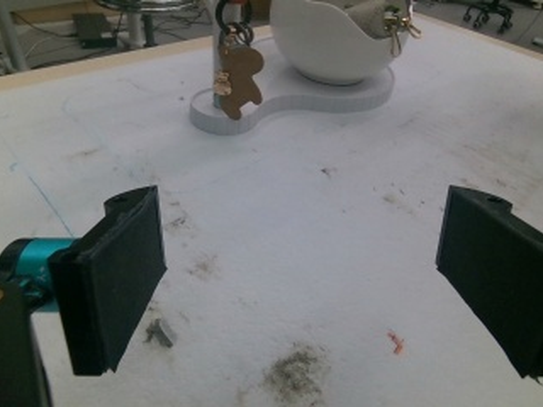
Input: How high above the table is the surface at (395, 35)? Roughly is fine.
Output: 0.07 m
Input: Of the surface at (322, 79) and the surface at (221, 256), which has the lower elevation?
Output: The surface at (221, 256)
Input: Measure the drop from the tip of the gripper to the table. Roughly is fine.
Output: 0.09 m
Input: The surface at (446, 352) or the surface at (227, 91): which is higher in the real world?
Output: The surface at (227, 91)
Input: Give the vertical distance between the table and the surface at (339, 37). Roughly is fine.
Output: 0.07 m
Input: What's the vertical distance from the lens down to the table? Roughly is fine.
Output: 0.17 m
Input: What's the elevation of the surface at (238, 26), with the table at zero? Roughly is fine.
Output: 0.08 m
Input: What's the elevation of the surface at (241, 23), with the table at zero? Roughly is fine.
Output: 0.08 m
